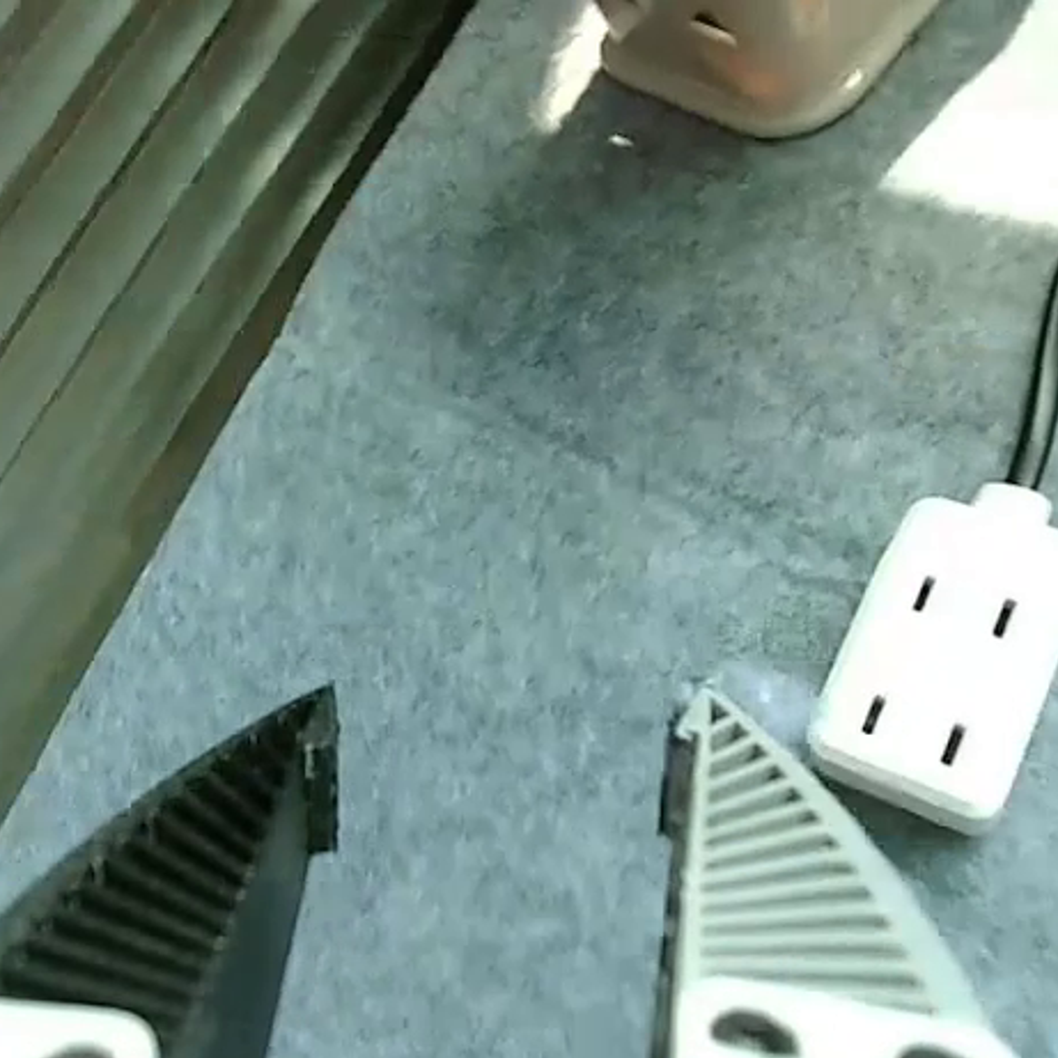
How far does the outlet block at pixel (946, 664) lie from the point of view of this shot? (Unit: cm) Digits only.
16.9
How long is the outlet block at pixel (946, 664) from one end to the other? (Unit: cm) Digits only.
5.9
